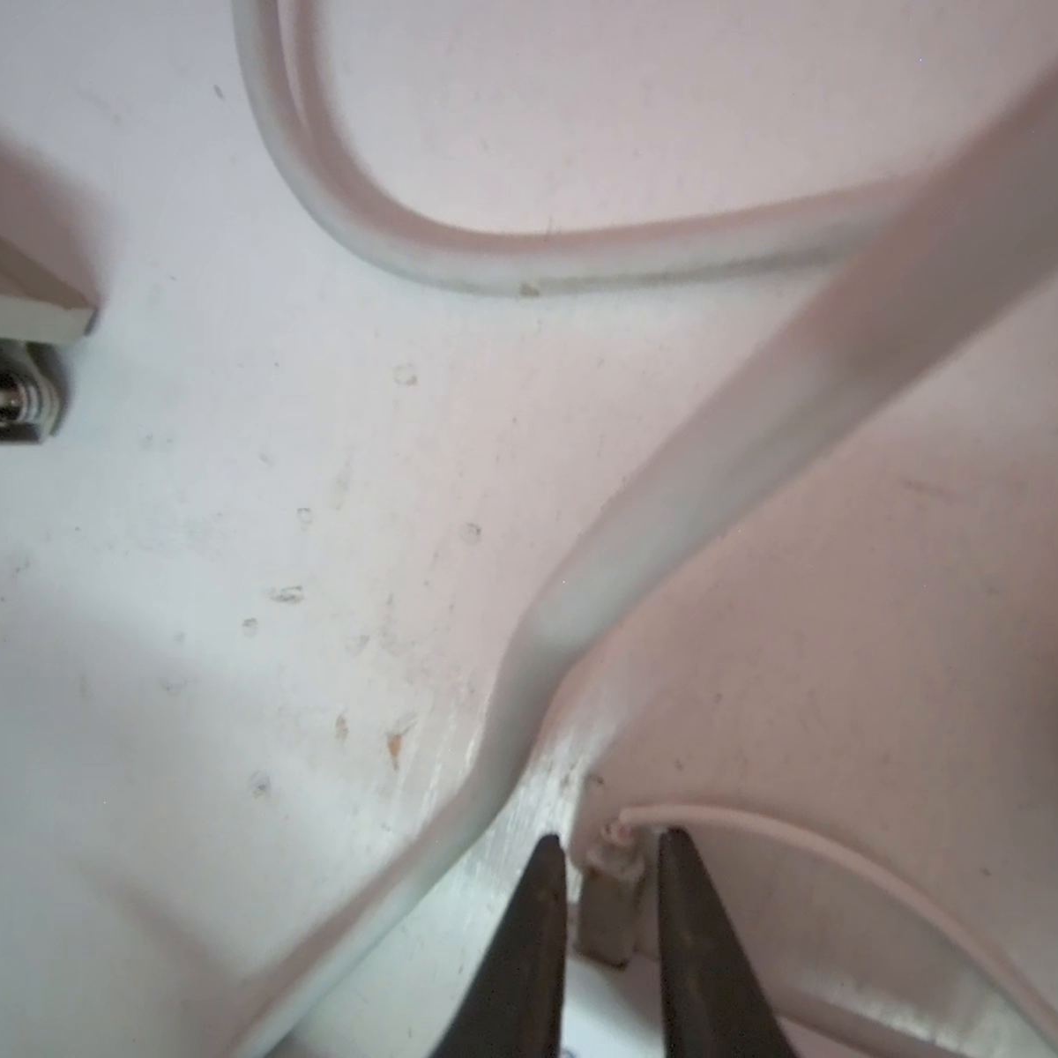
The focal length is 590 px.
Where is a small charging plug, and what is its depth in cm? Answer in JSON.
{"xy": [610, 901], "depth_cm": 9.8}
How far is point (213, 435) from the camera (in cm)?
11.6
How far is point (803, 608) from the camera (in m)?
0.090
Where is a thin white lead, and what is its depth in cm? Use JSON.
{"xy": [816, 837], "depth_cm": 9.1}
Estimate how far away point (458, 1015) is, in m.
0.061
